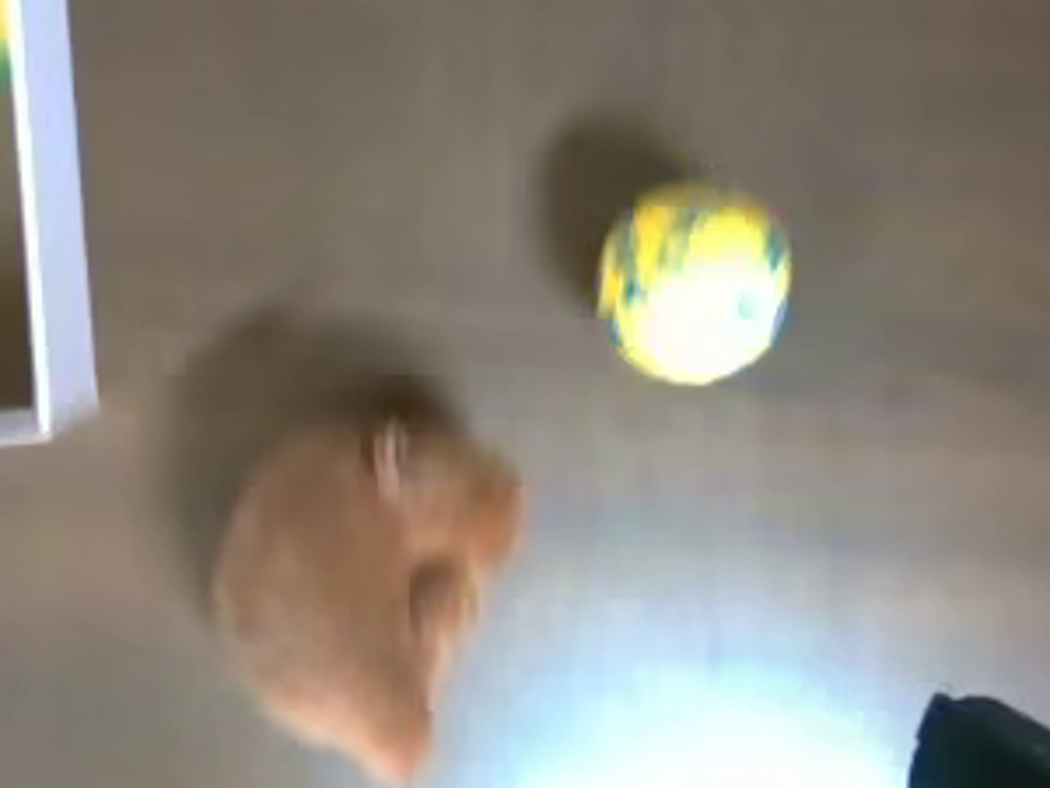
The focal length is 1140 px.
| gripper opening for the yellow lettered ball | 63 mm. |
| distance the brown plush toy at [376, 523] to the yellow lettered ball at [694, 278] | 133 mm. |
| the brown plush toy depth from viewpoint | 361 mm. |
